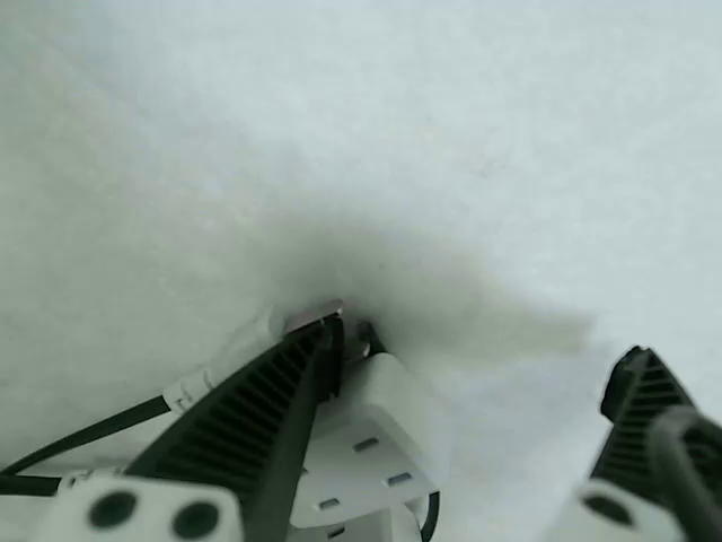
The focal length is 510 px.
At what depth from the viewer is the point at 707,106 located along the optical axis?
0.12 meters

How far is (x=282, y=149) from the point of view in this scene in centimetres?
12.2

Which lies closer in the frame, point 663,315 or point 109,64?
point 109,64

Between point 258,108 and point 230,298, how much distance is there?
0.186 feet

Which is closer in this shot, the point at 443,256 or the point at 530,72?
the point at 530,72

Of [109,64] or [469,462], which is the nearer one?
[109,64]

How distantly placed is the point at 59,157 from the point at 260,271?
2.19 inches

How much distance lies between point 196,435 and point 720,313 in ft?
0.48

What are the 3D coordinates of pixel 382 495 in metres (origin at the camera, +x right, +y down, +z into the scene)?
(0.008, 0.062, 0.138)

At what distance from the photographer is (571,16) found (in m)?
0.10

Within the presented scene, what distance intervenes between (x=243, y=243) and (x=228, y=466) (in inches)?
2.57

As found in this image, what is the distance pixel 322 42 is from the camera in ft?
0.35

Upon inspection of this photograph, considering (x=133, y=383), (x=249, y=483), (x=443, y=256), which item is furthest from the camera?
(x=133, y=383)

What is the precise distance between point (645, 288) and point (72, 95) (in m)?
0.15

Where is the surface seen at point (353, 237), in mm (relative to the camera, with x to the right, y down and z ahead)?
(0, -7, 136)

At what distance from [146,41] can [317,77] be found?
0.120 feet

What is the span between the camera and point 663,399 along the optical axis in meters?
0.12

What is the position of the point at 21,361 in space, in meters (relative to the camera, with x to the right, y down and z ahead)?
(-0.106, 0.031, 0.163)

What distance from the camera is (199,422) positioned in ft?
0.30

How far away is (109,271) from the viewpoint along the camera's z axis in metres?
0.14

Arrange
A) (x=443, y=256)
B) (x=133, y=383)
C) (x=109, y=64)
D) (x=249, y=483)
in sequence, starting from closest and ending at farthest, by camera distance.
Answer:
(x=249, y=483), (x=109, y=64), (x=443, y=256), (x=133, y=383)

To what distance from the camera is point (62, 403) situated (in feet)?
0.57

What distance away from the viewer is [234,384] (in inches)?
3.97
